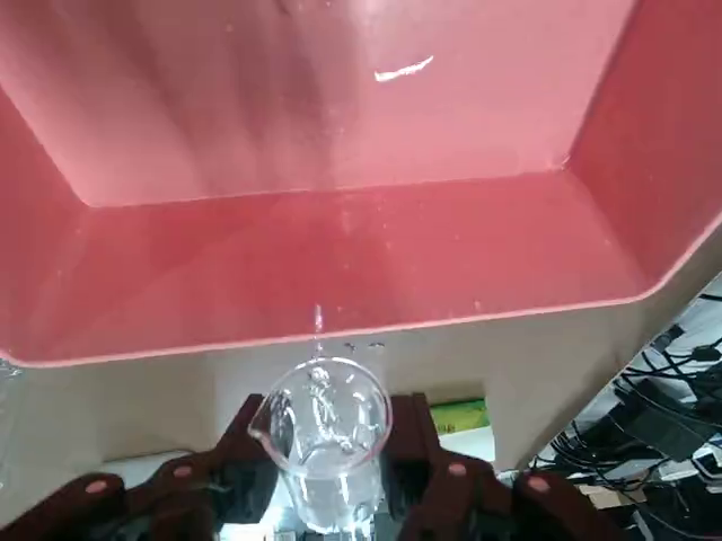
[INFO] pixel <121, 336>/pixel <219, 382> farther from lens: pixel <219, 382>
[INFO] distance to pixel <246, 349> minus distance to pixel <165, 104>: 20 cm
[INFO] pixel <306, 195> camera range: 27 cm
[INFO] measured depth of pixel <68, 79>: 20 cm
